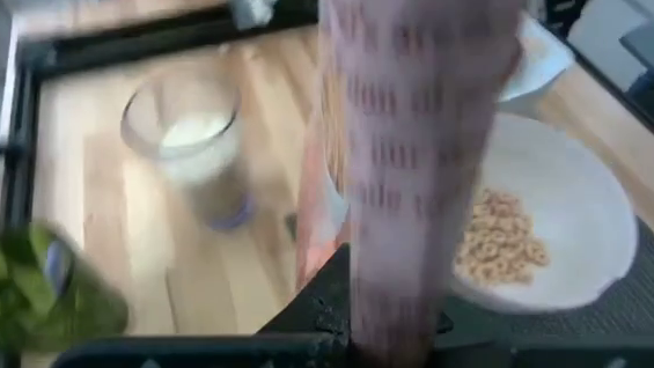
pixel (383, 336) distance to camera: 59mm
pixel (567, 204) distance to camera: 349mm
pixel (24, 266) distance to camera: 266mm
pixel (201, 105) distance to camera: 326mm
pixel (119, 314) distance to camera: 327mm
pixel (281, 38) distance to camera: 561mm
